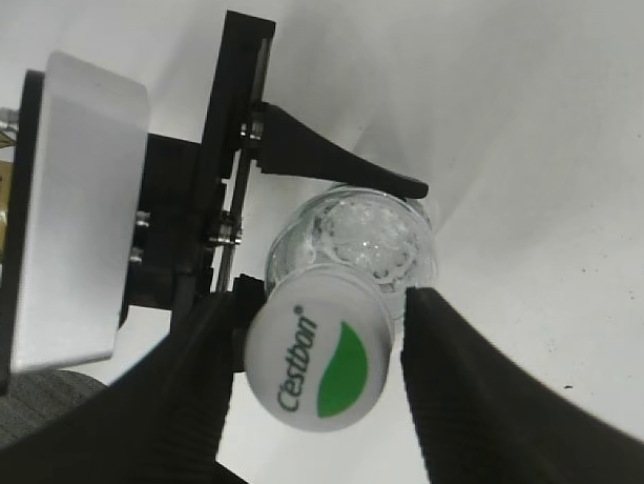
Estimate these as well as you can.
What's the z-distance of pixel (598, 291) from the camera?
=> 26.9 centimeters
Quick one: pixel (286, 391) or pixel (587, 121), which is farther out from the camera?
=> Pixel (587, 121)
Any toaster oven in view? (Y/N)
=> N
